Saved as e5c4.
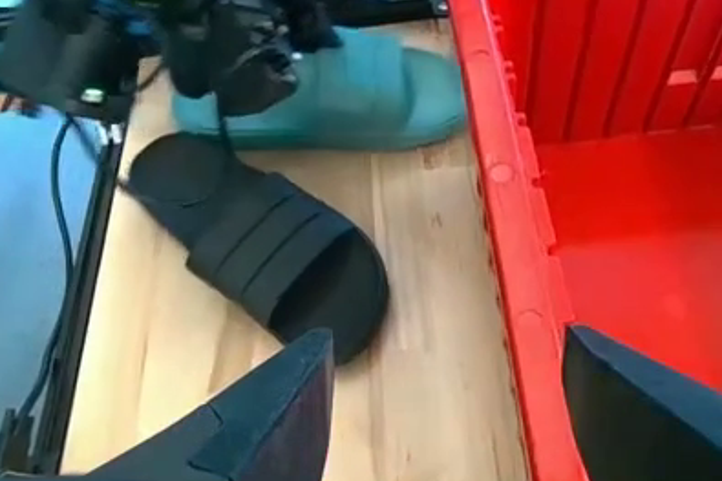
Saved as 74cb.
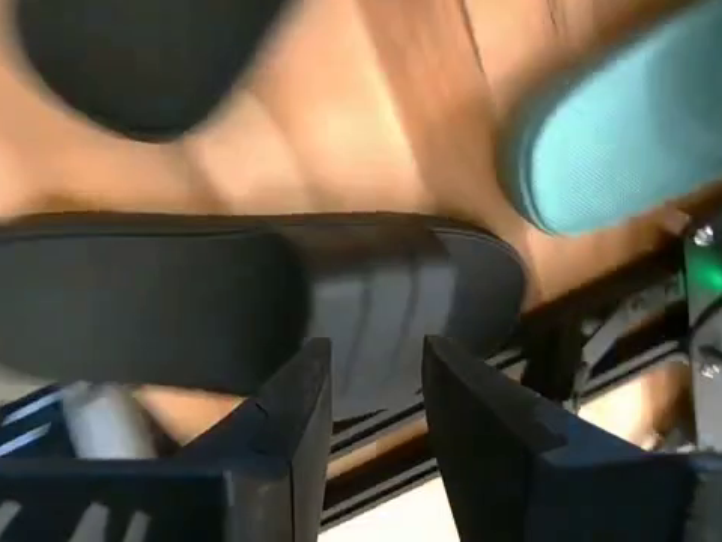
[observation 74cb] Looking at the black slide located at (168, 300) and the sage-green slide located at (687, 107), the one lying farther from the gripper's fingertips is the sage-green slide.
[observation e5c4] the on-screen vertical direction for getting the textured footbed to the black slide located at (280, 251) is down
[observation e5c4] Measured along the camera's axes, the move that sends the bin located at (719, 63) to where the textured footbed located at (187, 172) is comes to 38.8 cm left, 6.9 cm down and 5.4 cm forward.
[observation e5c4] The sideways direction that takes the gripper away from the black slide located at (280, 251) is right.
